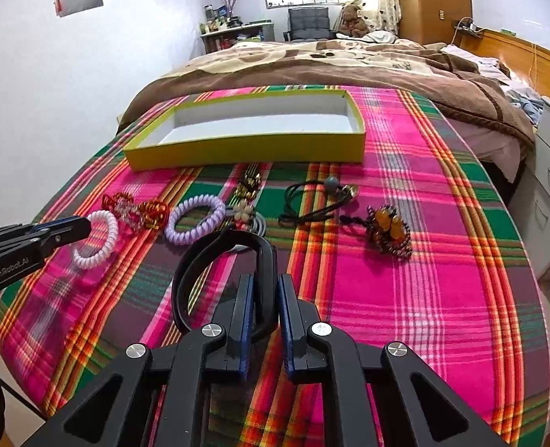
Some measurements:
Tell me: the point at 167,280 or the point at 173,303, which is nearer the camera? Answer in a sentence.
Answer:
Between the point at 167,280 and the point at 173,303, the one that comes first in depth is the point at 173,303.
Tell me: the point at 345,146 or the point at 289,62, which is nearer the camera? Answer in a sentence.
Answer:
Between the point at 345,146 and the point at 289,62, the one that comes first in depth is the point at 345,146.
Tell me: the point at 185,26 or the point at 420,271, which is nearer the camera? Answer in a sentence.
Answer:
Between the point at 185,26 and the point at 420,271, the one that comes first in depth is the point at 420,271.
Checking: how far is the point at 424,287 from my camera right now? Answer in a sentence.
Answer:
The point at 424,287 is at a depth of 13.4 centimetres.
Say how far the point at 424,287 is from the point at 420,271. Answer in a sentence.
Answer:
The point at 424,287 and the point at 420,271 sit about 1.2 centimetres from each other.
